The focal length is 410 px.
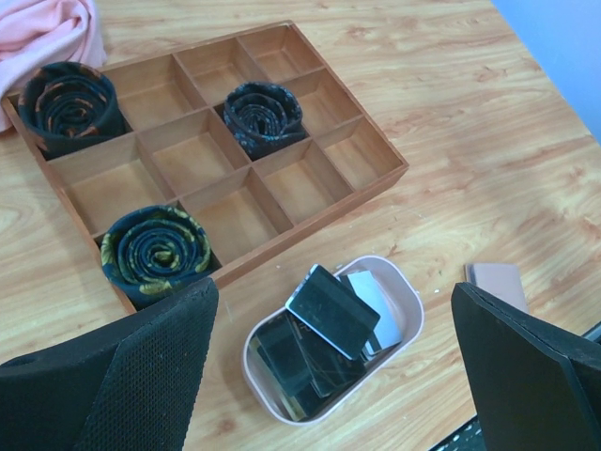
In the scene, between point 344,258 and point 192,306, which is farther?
point 344,258

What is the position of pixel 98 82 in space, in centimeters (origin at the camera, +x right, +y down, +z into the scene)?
(-19.9, -14.2, 41.8)

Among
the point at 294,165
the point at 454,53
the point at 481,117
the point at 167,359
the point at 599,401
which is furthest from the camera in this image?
the point at 454,53

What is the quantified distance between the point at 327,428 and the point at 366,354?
7.9cm

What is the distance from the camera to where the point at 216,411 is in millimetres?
372

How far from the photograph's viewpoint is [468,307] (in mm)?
122

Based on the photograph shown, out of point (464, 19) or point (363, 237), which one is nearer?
point (363, 237)

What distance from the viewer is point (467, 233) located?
528 millimetres

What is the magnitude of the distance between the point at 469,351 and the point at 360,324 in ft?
0.934

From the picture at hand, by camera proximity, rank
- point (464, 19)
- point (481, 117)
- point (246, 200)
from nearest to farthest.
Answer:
point (246, 200), point (481, 117), point (464, 19)

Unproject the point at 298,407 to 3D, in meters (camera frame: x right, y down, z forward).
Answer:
(-0.002, 0.161, 0.358)

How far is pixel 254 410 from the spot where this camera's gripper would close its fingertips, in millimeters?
282

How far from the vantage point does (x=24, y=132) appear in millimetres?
392

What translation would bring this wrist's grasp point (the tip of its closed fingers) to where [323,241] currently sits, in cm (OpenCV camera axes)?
(1.5, -0.1, 32.3)

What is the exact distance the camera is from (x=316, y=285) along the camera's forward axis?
0.396 meters

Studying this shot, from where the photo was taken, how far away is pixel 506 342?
0.095 metres

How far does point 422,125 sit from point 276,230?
0.961ft

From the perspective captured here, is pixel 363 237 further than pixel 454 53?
No

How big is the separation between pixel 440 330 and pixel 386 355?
0.306 ft

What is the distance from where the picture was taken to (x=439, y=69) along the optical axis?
65.9cm

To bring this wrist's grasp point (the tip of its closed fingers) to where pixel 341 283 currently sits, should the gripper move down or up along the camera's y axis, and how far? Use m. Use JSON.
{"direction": "down", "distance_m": 0.038}

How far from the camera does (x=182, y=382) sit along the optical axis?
0.119m

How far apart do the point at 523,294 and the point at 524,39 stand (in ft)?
1.959

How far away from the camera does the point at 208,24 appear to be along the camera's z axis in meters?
0.570

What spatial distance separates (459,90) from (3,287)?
65.3 centimetres

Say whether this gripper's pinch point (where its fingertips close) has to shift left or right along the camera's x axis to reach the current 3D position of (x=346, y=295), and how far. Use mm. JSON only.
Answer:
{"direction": "right", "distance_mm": 34}

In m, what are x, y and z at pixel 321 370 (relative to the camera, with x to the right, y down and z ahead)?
(0.020, 0.136, 0.377)
